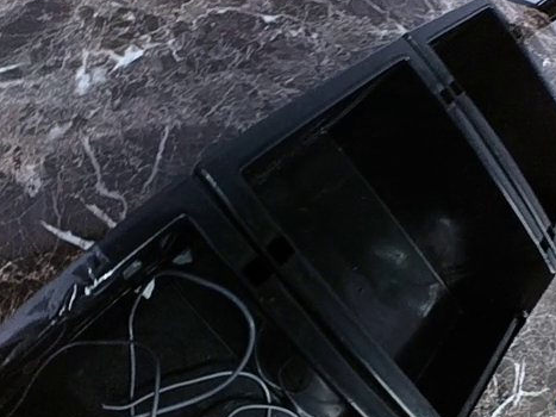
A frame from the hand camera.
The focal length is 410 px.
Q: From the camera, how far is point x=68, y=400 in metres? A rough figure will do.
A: 0.14 metres
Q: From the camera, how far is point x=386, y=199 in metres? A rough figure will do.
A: 0.23 metres
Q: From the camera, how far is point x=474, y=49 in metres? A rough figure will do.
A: 0.24 metres
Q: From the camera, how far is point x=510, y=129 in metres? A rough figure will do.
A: 0.26 metres
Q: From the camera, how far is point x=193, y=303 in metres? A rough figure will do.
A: 0.18 metres
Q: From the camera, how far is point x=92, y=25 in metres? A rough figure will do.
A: 0.20 metres
